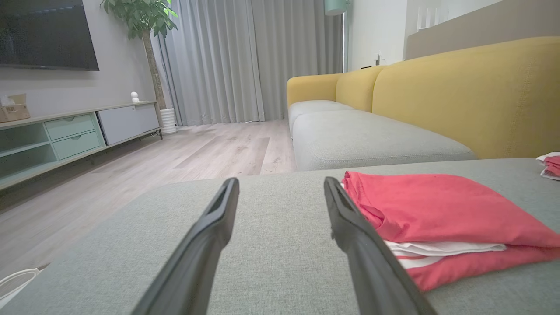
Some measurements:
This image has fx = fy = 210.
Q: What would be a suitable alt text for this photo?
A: An open robot gripper over a grey cushioned surface with folded red and white fabric, in a living room.
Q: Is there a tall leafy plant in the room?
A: Yes, there is.
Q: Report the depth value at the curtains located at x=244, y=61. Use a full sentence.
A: By my estimate, the curtains located at x=244, y=61 are 11.4 feet from the camera.
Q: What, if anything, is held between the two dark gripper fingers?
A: Nothing is held between the gripper's fingers, which are open.
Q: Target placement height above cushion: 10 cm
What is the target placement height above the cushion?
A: 10 cm
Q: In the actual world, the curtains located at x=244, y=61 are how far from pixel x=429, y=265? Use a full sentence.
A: The estimated distance from pixel x=429, y=265 to the curtains located at x=244, y=61 is 12.5 feet.
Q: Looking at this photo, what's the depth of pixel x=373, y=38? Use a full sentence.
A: From the lens, pixel x=373, y=38 is about 7.4 feet away.
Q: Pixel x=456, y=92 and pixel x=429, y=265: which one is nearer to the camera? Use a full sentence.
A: Looking at pixel x=456, y=92 and pixel x=429, y=265, the camera sits closer to pixel x=429, y=265.
